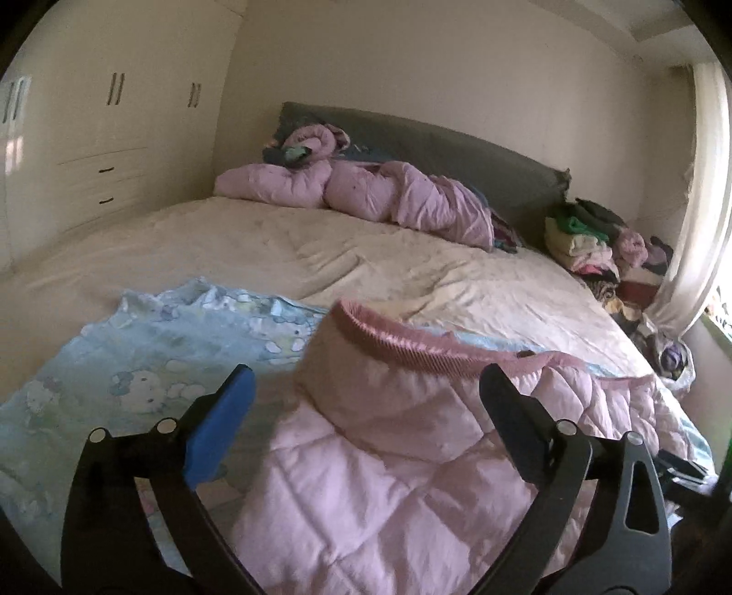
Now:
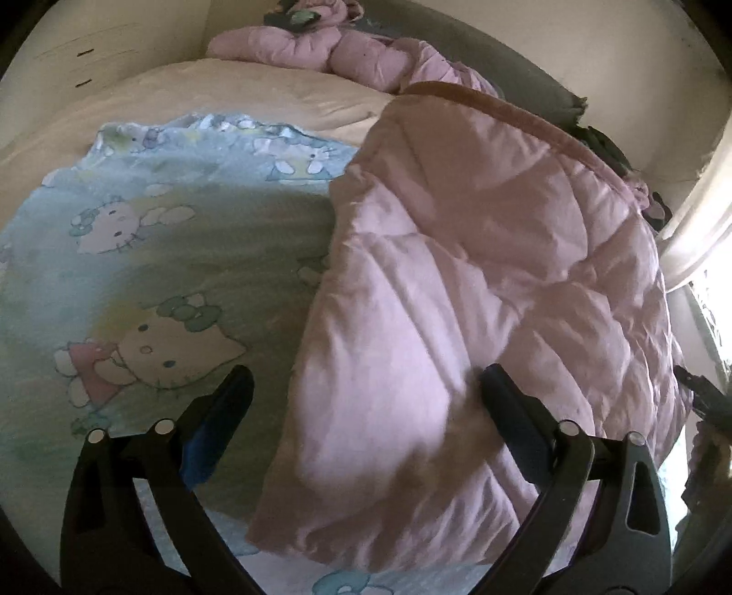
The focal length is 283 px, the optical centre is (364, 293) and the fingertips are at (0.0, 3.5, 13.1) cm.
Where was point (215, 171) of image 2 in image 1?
[219, 351]
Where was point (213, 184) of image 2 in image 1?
[218, 364]
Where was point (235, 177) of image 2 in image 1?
[235, 357]
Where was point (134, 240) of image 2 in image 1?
[163, 408]
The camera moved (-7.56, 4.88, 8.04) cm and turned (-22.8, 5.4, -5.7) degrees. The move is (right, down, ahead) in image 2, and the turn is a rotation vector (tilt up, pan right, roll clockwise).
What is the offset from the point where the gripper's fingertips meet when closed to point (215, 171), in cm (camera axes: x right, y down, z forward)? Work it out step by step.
In image 1: (219, 351)
Lens distortion: too large to triangulate
Depth by eye ~ 23.9 cm
Right of the camera ~ -15.2 cm
Down from the camera ~ -12.4 cm
From the fingertips = (right, down, depth) - fingertips = (-15.2, -12.4, 23.9) - (0.0, 3.5, 13.1) = (-15.2, -15.9, 10.8) cm
Between the fingers? no
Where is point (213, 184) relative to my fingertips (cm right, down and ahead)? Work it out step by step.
In image 1: (218, 364)
Lens distortion: too large to triangulate
Depth by eye ~ 22.7 cm
Right of the camera ~ -14.4 cm
Down from the camera ~ -10.4 cm
From the fingertips = (right, down, depth) - fingertips = (-14.4, -10.4, 22.7) - (0.0, 3.5, 13.1) = (-14.4, -13.9, 9.6) cm
Between the fingers? no
